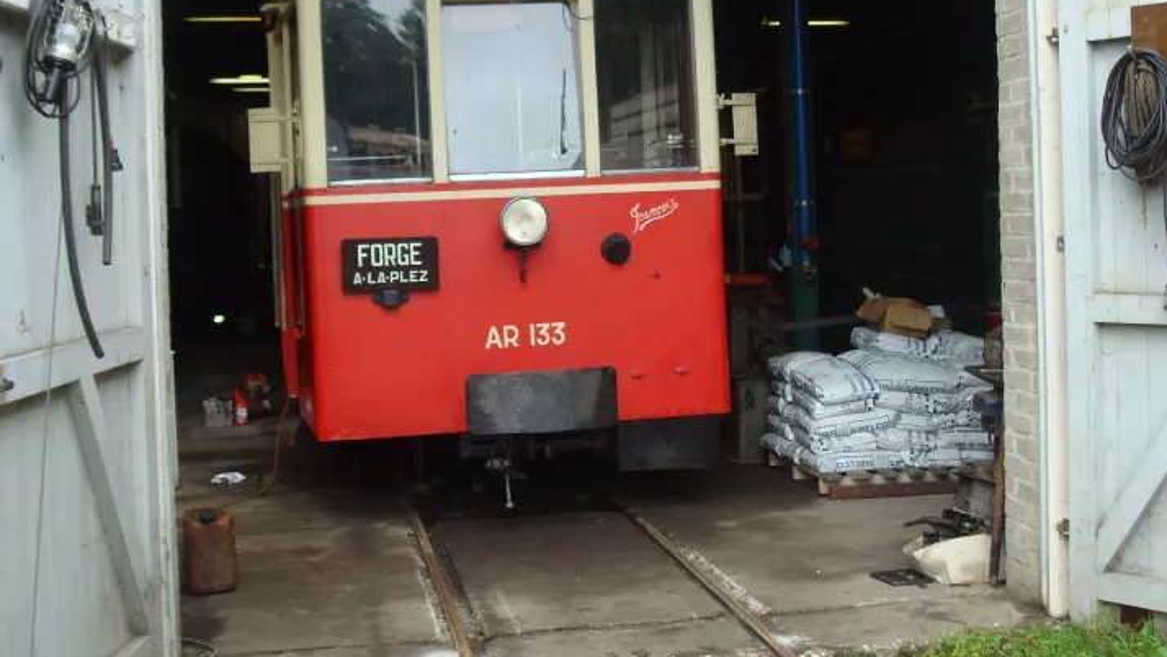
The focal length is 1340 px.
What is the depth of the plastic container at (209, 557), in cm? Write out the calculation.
Edge pixels: (205, 507), (210, 595)
True span ≈ 38.7 cm
Span in pixels = √((210 - 205)² + (595 - 507)²) = 88 px
Distance = focal length × true span / span in pixels = 1340 × 38.7 / 88 = 589.3 cm
